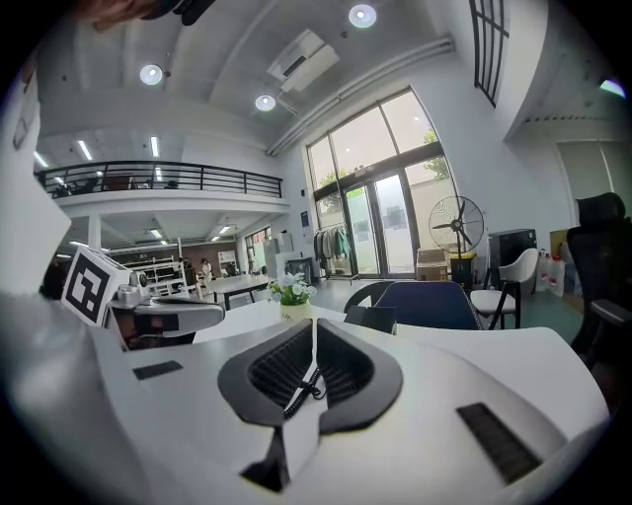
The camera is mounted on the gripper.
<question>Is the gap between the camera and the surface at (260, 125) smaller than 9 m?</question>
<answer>Yes</answer>
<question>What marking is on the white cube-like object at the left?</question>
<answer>It has a black and white square pattern, like a printed marker code.</answer>
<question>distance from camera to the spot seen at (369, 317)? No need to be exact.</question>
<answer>Estimated at 0.3 m.</answer>
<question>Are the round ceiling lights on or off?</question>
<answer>They are on.</answer>
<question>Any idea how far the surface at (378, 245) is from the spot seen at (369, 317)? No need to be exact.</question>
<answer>Around 3.3 m.</answer>
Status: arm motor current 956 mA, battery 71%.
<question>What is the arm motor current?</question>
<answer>The arm motor current is 956 mA.</answer>
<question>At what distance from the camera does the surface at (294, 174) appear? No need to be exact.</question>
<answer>That's 4.7 m.</answer>
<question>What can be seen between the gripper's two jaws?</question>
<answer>A thin, coiled black cord-like object is visible between the jaws.</answer>
